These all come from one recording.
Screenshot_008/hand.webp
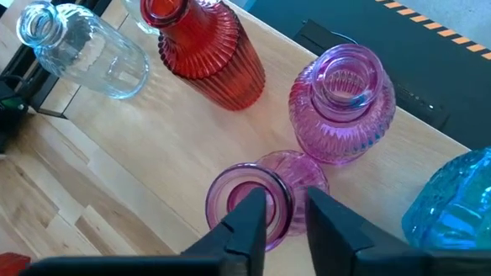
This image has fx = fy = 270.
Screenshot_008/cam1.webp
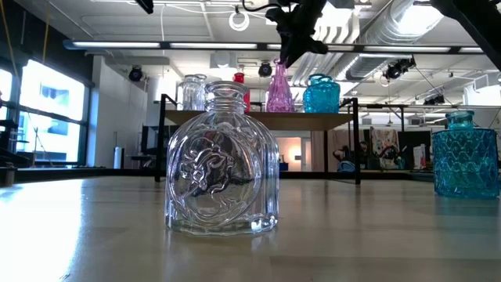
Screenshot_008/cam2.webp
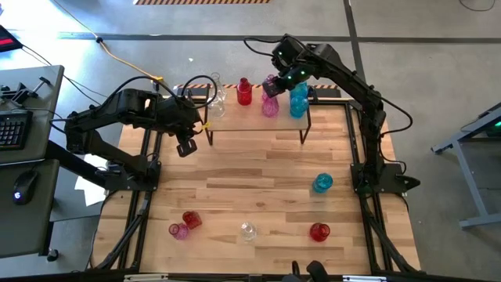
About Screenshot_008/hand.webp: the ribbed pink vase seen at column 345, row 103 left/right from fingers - Right: 1.3 inches.
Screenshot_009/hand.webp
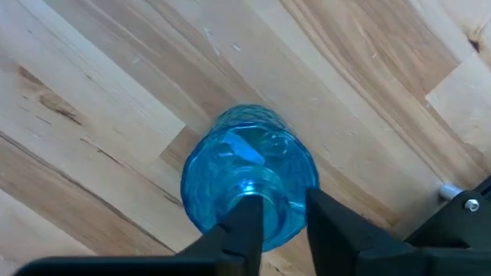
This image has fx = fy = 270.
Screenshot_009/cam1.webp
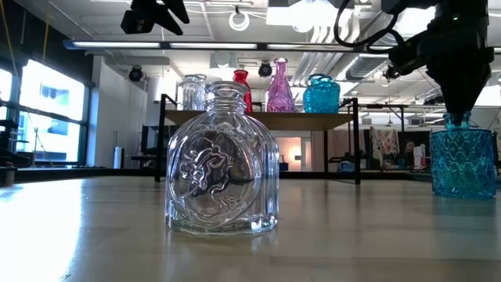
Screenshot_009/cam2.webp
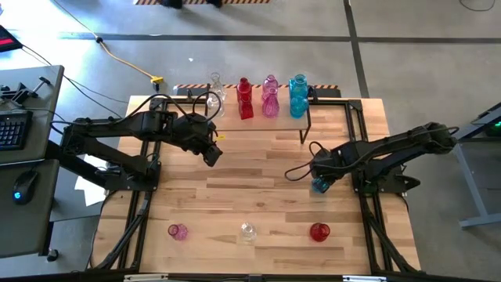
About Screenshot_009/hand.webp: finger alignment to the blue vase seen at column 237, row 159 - Left: 0.8 inches, up: 0.5 inches.
